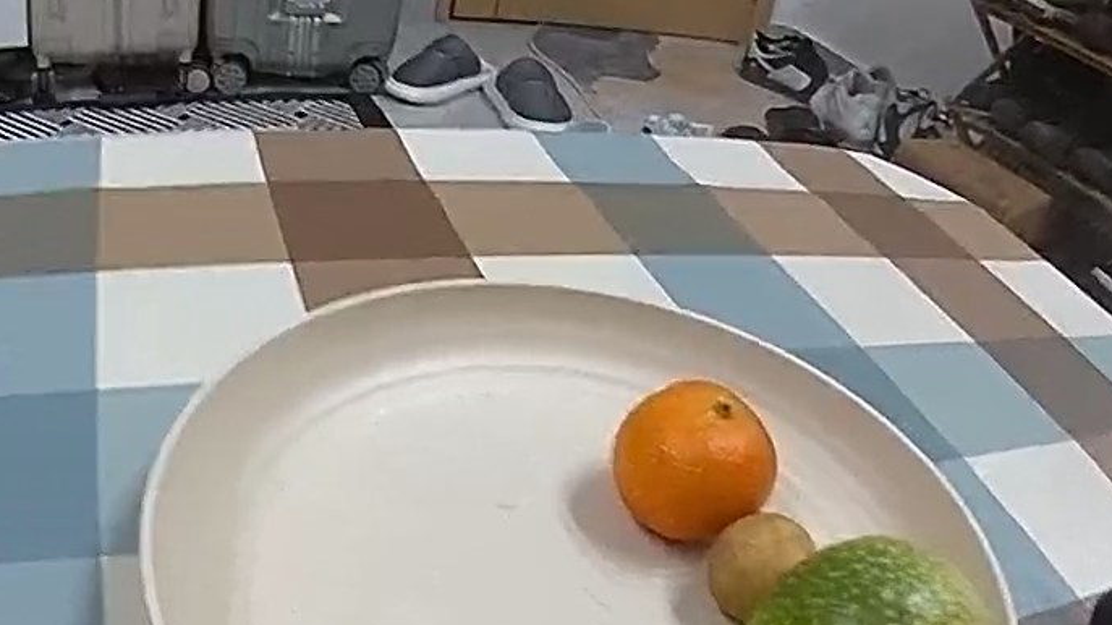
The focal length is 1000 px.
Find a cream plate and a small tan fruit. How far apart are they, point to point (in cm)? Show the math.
Cream plate: at (398, 561), depth ≈ 22.8 cm
Small tan fruit: at (759, 546), depth ≈ 21.1 cm
Gap in the image plane ≈ 8.0 cm
Depth gap = 22.8 - 21.1 = 1.7 cm
Distance = √(gap in the image plane² + depth gap²) = √(8.0² + 1.7²) = 8.2 cm
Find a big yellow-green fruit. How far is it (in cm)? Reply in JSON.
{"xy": [884, 619], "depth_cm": 16.6}
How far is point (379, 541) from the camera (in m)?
0.231
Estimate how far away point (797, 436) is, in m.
0.270
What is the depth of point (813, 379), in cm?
26.8
